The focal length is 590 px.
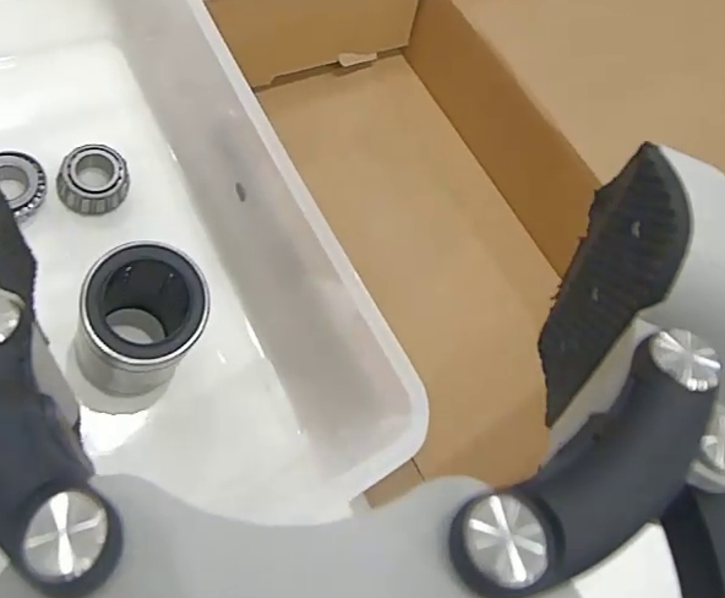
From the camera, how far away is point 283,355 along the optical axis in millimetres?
314

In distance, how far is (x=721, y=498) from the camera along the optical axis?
0.088m

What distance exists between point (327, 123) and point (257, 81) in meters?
0.055

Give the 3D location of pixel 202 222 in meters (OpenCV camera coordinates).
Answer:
(-0.091, -0.041, 0.326)

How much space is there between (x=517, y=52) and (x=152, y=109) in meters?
0.244

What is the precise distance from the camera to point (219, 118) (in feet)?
0.904

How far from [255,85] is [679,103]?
27.3 centimetres

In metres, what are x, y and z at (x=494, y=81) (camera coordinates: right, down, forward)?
(0.090, -0.146, 0.385)

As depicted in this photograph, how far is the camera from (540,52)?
0.373 meters

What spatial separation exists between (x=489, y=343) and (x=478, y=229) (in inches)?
2.99

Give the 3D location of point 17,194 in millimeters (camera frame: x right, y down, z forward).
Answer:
(-180, -51, 288)

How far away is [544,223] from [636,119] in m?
0.090

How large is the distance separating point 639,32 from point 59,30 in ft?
1.221

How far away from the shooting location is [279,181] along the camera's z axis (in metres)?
0.254

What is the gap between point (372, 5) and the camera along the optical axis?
0.373 meters

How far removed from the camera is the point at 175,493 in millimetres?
288

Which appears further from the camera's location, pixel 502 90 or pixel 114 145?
pixel 502 90

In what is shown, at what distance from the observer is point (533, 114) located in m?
0.376

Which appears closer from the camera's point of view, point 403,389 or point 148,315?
point 403,389

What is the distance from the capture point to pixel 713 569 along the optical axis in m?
0.084

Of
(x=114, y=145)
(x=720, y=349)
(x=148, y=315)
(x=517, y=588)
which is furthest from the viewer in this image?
(x=114, y=145)

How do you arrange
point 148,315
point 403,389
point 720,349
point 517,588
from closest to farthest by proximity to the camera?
1. point 517,588
2. point 720,349
3. point 403,389
4. point 148,315
